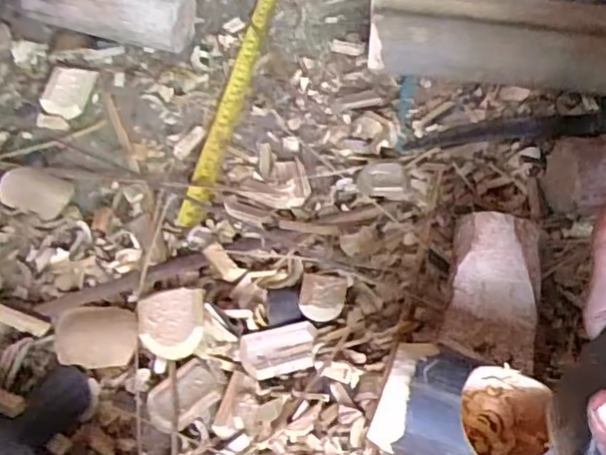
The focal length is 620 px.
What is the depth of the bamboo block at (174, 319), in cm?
47.7
